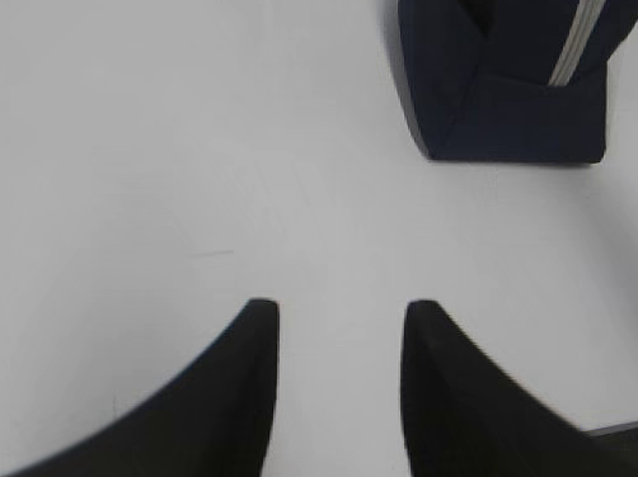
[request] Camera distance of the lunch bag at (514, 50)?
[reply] 39.0 centimeters
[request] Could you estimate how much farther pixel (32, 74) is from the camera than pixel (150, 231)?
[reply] 9.2 centimeters
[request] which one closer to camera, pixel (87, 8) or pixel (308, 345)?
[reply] pixel (308, 345)
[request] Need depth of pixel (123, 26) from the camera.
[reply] 57.5 centimeters
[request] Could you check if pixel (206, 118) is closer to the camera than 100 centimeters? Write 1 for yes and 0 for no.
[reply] 1
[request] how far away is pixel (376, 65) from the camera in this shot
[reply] 55.1 centimeters
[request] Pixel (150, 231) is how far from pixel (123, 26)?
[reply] 24.3 centimeters
